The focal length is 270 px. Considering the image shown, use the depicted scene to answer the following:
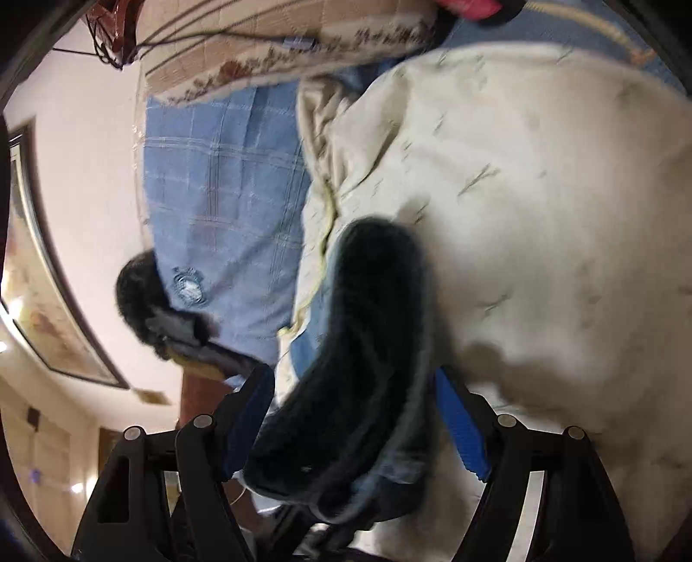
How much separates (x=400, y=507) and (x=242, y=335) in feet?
2.203

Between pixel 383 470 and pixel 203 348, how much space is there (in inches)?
31.82

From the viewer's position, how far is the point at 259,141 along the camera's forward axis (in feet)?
1.134

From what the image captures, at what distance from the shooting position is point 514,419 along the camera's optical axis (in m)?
0.069

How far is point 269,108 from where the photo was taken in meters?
0.306

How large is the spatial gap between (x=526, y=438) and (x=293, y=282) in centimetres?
52.2

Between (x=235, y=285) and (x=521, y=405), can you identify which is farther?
(x=235, y=285)

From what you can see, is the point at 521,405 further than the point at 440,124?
No

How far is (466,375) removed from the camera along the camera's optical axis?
11.8 centimetres

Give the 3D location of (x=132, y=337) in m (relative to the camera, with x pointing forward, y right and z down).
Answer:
(1.086, -1.203, 0.235)

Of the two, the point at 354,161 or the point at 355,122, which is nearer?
the point at 355,122

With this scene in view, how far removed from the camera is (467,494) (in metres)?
0.098

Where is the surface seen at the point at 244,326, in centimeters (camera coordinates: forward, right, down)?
(67.4, -28.7, 8.5)

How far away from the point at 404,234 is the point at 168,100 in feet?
0.911

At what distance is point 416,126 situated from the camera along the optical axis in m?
0.150

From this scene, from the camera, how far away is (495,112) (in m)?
0.081

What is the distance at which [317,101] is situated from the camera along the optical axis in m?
0.279
